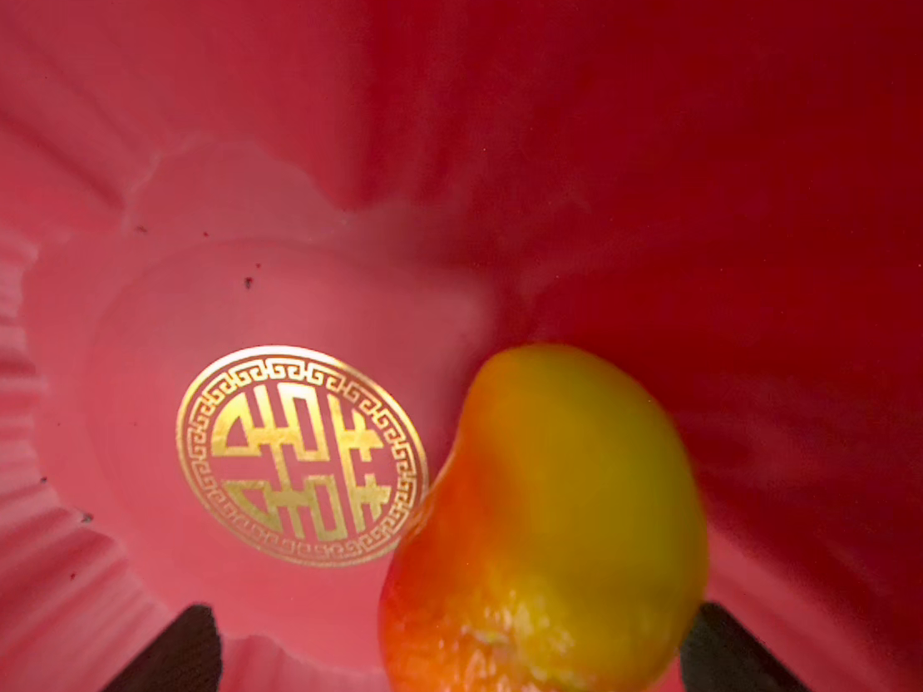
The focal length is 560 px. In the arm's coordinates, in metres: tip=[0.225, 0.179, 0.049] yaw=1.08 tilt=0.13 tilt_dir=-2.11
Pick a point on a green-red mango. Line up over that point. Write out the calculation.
Green-red mango: pixel (540, 522)
Going straight down, the gripper lands at: (457, 627)
Offset right in the picture ≈ 0.012 m
Offset up in the picture ≈ 0.026 m
Picture right, in the arm's axes = (cos(yaw), sin(yaw)) = (cos(1.08), sin(1.08)) = (0.471, 0.882)
Picture up, in the arm's axes = (-sin(yaw), cos(yaw)) = (-0.882, 0.471)
Move = offset right × picture right + offset up × picture up = 0.012 × (0.471, 0.882) + 0.026 × (-0.882, 0.471) = (-0.017, 0.023) m
Goal = tip + move = (0.225, 0.179) + (-0.017, 0.023) = (0.208, 0.202) m
Length of the move = √((-0.017)² + 0.023²) = 0.029 m
Lined up to begin with (within 0.02 m)? 0.029 ≥ 0.02, so no
